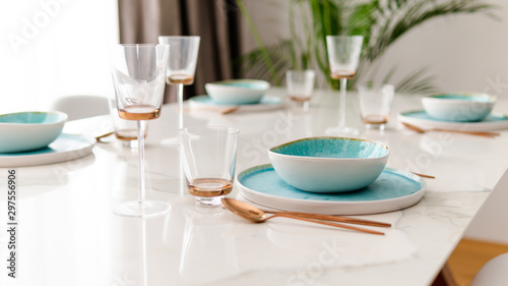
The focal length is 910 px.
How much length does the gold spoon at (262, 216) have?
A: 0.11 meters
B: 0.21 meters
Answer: B: 0.21 meters
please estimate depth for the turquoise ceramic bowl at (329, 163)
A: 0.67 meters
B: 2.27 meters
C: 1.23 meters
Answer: C: 1.23 meters
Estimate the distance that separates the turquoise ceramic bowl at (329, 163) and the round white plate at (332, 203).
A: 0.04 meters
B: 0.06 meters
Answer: B: 0.06 meters
